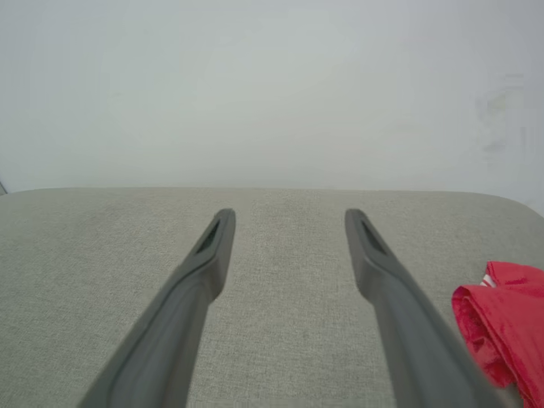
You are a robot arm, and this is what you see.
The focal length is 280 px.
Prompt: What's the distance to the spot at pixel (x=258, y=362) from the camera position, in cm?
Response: Approx. 24.0 cm.

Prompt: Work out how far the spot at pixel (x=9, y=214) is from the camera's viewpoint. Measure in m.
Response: Approx. 0.526 m.

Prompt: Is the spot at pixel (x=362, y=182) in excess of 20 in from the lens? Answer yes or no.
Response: Yes.

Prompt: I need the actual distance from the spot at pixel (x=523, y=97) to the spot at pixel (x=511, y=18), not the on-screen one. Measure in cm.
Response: Approx. 15.3 cm.

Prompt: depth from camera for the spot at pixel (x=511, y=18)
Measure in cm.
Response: Approx. 45.2 cm.

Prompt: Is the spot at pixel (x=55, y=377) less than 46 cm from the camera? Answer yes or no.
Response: Yes.

